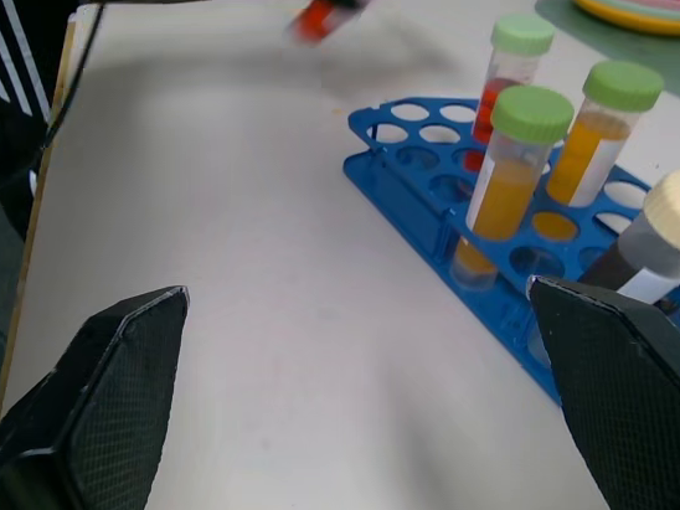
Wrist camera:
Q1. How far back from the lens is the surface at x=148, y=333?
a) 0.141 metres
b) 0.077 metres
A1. b

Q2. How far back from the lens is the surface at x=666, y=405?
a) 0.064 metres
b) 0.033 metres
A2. a

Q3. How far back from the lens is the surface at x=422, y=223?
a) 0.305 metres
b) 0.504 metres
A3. a

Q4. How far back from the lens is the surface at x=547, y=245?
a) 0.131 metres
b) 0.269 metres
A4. b

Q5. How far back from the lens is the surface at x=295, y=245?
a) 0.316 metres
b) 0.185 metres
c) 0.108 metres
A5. a

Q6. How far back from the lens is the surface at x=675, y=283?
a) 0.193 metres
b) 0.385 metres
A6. a

